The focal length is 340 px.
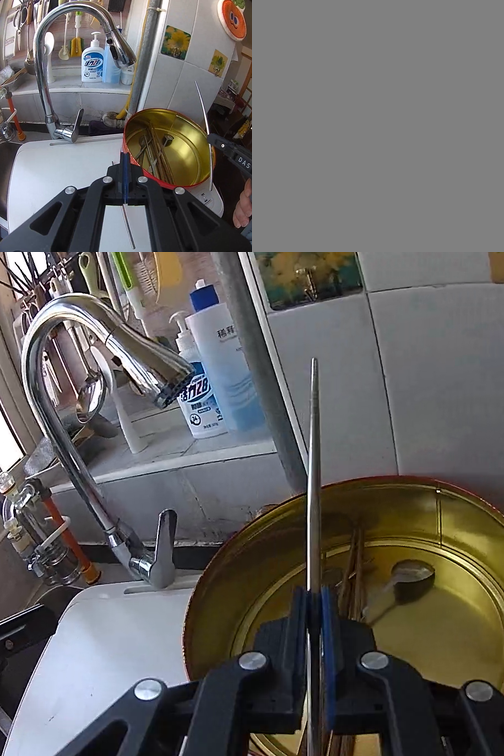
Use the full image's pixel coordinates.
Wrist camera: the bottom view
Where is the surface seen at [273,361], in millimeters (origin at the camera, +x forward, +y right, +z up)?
(278, 16, 126)

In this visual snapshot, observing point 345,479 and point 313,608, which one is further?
point 345,479

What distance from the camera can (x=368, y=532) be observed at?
0.35 meters

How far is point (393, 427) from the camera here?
0.906 ft

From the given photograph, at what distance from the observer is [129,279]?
16.10 inches

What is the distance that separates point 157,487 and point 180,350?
21.5 cm

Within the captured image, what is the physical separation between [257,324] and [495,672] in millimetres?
359

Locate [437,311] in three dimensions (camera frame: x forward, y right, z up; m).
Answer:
(0.197, 0.133, 0.150)

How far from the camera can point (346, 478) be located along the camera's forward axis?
32.9cm

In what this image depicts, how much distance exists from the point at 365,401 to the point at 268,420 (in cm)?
10.5

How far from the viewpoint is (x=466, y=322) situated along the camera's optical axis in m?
0.19

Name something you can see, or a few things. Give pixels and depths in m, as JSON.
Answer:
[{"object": "metal chopstick", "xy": [313, 473], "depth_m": 0.145}]

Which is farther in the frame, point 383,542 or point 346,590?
point 383,542

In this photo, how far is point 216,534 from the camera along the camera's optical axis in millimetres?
550

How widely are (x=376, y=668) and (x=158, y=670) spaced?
0.32 meters

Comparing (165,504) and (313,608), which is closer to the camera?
(313,608)

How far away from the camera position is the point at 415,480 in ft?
0.95

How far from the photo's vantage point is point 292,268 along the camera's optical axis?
0.22 meters
